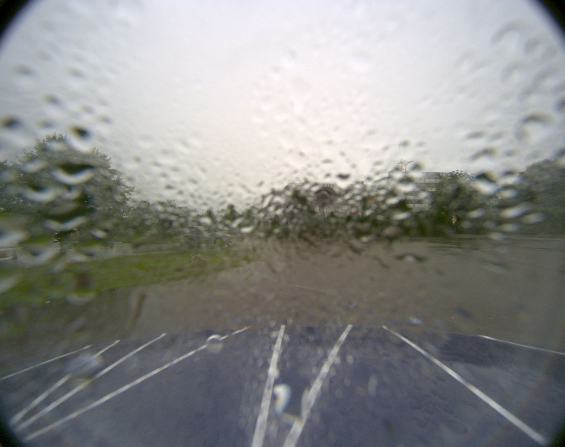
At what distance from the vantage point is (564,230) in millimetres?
23823

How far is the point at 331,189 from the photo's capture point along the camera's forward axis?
50747mm

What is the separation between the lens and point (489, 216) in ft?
78.6

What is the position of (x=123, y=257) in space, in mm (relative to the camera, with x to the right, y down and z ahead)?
(-10663, 2148, 13252)

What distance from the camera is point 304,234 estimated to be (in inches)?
1025

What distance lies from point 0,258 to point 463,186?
45.6m

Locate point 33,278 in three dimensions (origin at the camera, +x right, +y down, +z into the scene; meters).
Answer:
(-10.72, 2.26, 8.49)

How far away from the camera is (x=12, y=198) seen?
21.8 ft

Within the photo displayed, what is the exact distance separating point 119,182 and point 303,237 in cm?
2005

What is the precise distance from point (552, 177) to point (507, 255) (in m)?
34.9

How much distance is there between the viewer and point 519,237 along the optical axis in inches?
909

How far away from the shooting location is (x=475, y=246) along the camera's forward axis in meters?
25.6

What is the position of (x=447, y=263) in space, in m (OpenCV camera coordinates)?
(6.75, 1.57, 8.16)

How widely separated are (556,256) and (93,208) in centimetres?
2124

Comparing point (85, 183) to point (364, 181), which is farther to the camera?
point (364, 181)

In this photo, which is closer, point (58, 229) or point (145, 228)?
point (58, 229)

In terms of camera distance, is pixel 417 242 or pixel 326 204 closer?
pixel 417 242

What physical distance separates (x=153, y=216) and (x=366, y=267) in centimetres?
3252

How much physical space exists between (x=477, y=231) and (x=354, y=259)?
26389 millimetres

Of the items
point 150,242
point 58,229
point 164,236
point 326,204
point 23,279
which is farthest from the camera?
point 326,204

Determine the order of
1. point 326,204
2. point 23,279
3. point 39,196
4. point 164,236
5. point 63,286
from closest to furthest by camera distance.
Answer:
1. point 63,286
2. point 39,196
3. point 23,279
4. point 164,236
5. point 326,204

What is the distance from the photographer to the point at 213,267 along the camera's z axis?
27.3 feet

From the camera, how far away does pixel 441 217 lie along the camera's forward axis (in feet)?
75.2
